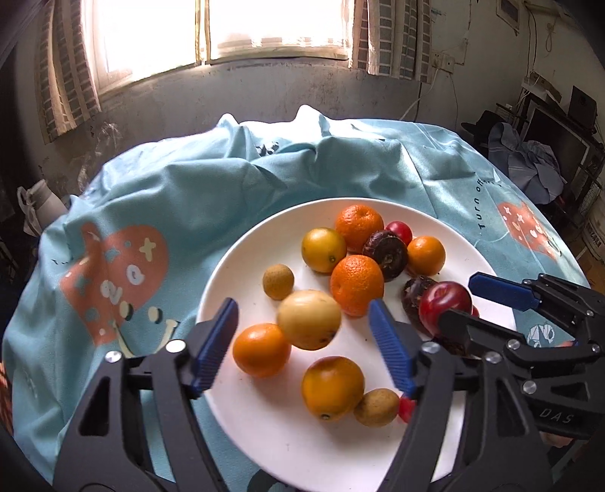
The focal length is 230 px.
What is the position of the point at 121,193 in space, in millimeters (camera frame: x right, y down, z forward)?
(-190, -50, 186)

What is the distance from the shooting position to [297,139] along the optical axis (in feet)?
1.215

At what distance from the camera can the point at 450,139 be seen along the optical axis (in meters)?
0.417

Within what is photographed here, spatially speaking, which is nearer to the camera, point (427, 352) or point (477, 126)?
point (427, 352)

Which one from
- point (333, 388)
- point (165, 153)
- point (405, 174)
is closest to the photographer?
point (333, 388)

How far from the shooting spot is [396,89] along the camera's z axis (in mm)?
816

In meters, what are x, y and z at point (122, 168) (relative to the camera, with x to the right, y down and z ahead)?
(-0.366, -0.146, 0.349)

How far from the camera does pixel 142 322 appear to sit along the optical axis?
0.154m

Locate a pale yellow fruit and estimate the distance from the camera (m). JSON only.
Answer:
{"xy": [308, 320], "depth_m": 0.109}

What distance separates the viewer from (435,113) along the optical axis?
2.896 feet

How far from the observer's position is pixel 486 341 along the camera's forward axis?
0.075 meters

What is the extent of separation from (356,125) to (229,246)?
376 mm

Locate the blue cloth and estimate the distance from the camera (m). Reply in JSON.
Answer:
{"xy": [182, 197], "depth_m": 0.210}

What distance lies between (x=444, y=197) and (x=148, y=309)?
0.368 meters

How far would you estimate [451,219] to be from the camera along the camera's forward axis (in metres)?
0.256

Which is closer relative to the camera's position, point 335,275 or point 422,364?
point 422,364

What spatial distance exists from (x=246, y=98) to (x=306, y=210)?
0.775 meters

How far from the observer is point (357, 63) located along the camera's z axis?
0.633 metres

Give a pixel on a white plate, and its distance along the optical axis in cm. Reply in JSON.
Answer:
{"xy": [272, 435], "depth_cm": 10.1}

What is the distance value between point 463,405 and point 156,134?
3.663ft
